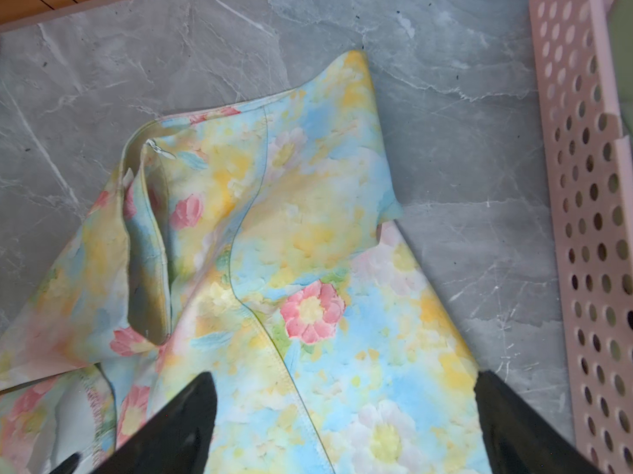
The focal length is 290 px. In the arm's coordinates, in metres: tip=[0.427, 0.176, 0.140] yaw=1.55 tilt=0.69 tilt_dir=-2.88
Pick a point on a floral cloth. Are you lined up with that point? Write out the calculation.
Floral cloth: pixel (235, 265)
Spot straight below the gripper: (380, 327)
Offset right in the picture ≈ -0.107 m
Offset up in the picture ≈ 0.044 m
Picture right, in the arm's axes = (cos(yaw), sin(yaw)) = (cos(1.55), sin(1.55)) = (0.021, 1.000)
Picture up, in the arm's axes = (-sin(yaw), cos(yaw)) = (-1.000, 0.021)
Move = offset right × picture right + offset up × picture up = -0.107 × (0.021, 1.000) + 0.044 × (-1.000, 0.021) = (-0.046, -0.106) m
Target = tip + move = (0.427, 0.176) + (-0.046, -0.106) = (0.381, 0.070) m
Distance to move = √((-0.046)² + (-0.106)²) = 0.116 m
Lined up (within 0.02 m)? 0.116 ≥ 0.02, so no
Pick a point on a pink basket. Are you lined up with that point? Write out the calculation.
Pink basket: pixel (575, 58)
Spot straight below the gripper: (380, 327)
Offset right in the picture ≈ 0.121 m
Offset up in the picture ≈ 0.147 m
Picture right, in the arm's axes = (cos(yaw), sin(yaw)) = (cos(1.55), sin(1.55)) = (0.021, 1.000)
Picture up, in the arm's axes = (-sin(yaw), cos(yaw)) = (-1.000, 0.021)
Move = offset right × picture right + offset up × picture up = 0.121 × (0.021, 1.000) + 0.147 × (-1.000, 0.021) = (-0.144, 0.124) m
Target = tip + move = (0.427, 0.176) + (-0.144, 0.124) = (0.283, 0.300) m
Distance to move = √((-0.144)² + 0.124²) = 0.190 m
Lined up (within 0.02 m)? 0.190 ≥ 0.02, so no
